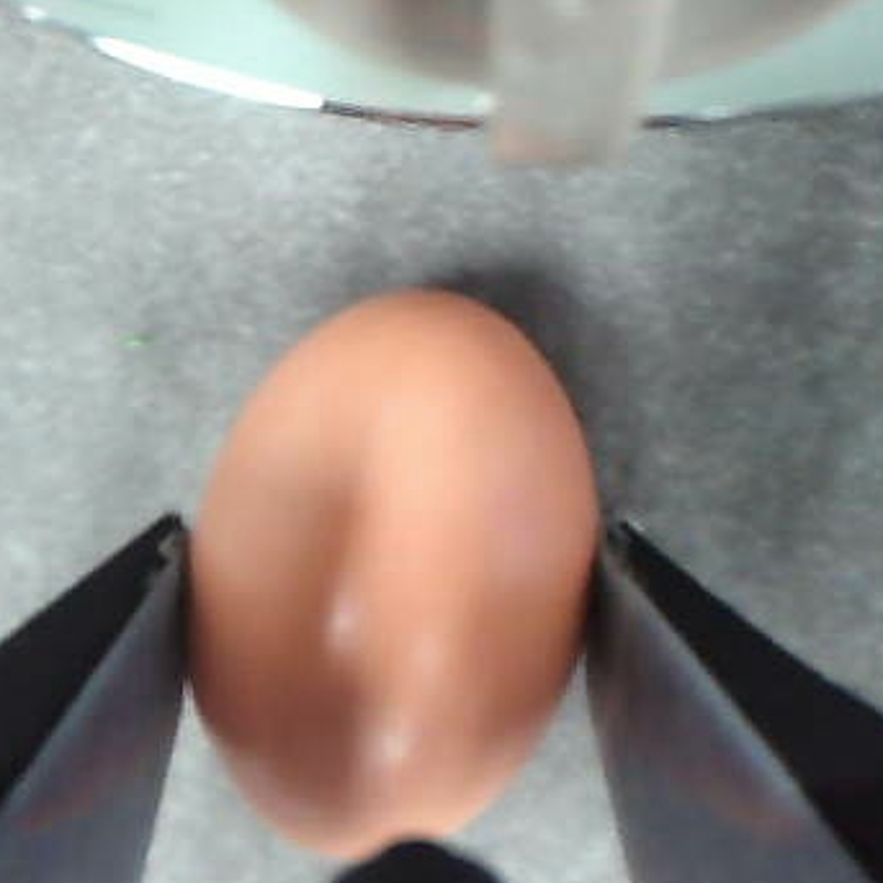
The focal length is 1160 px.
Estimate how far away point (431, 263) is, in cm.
15.0
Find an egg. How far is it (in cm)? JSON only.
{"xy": [395, 541], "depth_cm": 10.3}
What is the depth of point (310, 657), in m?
0.102
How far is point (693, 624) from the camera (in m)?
0.104
